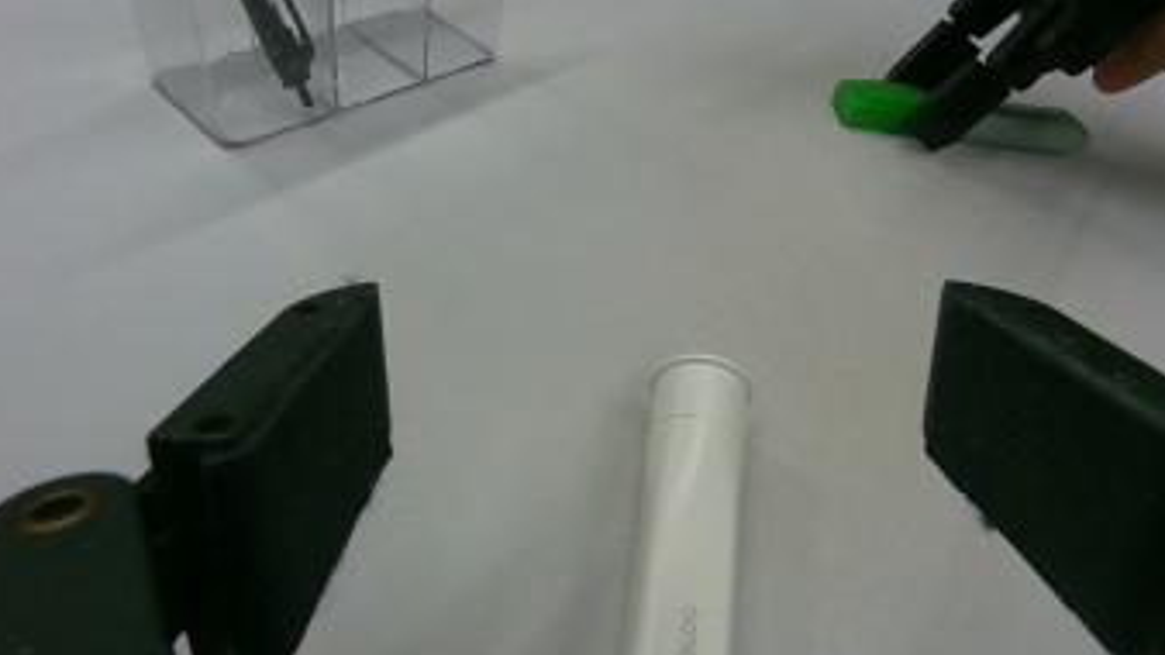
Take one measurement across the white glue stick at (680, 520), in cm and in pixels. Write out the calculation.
Physical size ≈ 2.2 cm
Opposite edges: (639, 518), (739, 525)
Size in the image = sqrt((739 - 639)^2 + (525 - 518)^2) = 100 px
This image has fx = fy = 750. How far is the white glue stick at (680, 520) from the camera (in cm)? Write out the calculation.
Depth = focal length * physical size / size in the image = 750 * 2.2 / 100 = 16.5 cm
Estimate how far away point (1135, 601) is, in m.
0.070
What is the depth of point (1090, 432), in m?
0.074
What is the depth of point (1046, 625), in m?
0.178
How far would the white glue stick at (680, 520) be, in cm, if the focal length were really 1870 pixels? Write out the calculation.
Depth = focal length * physical size / size in the image = 1870 * 2.2 / 100 = 41.1 cm
